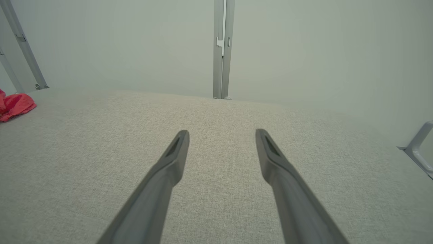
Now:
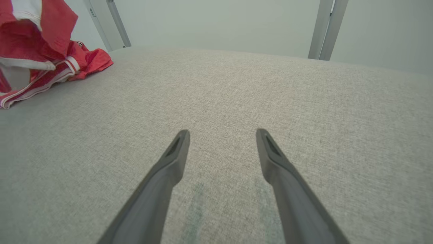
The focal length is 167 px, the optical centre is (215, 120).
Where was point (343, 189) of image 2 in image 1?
[197, 162]
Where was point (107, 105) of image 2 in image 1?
[40, 141]
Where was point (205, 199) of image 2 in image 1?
[125, 181]
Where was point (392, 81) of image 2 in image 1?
[239, 109]
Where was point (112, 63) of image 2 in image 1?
[35, 105]
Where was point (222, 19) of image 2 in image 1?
[143, 65]
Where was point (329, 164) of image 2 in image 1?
[193, 153]
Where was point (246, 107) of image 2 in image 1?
[153, 131]
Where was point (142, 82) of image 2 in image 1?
[72, 121]
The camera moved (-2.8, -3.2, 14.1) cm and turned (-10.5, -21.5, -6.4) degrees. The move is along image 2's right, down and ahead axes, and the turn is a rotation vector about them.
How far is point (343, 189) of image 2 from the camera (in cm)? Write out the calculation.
In image 1: (197, 162)
Lens distortion: small
Without the rotation = (197, 162) rotated by (10.5, 21.5, 6.4) degrees = (258, 132)
Disparity in x = 258 - 343 = -85 px
Pixels from centre = 258 - 215 = 43 px
Depth = (focal length · move right - pixels from centre · move ahead) / disparity = (167 · (-2.8) - 43 · 14.1) / (-85) = (-467.6 - 606.3) / (-85) = -1073.9 / (-85) = 12.6 cm
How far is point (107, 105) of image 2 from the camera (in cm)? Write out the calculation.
In image 1: (40, 141)
Lens distortion: too large to triangulate
Depth ≈ 24.5 cm
